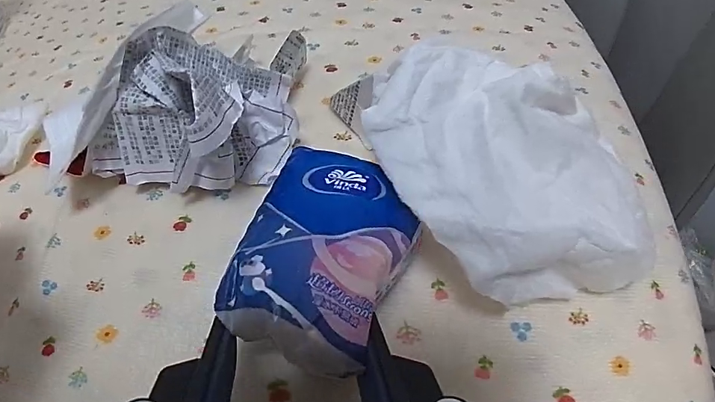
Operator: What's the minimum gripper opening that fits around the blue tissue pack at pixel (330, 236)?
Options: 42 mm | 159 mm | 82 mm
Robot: 42 mm
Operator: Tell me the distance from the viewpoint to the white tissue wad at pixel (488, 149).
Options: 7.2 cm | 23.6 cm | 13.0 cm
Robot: 13.0 cm
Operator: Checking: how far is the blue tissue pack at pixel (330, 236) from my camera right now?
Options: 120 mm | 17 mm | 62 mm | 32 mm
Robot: 120 mm
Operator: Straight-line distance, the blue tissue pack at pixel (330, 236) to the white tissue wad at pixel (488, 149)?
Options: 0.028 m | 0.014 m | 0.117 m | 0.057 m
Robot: 0.057 m
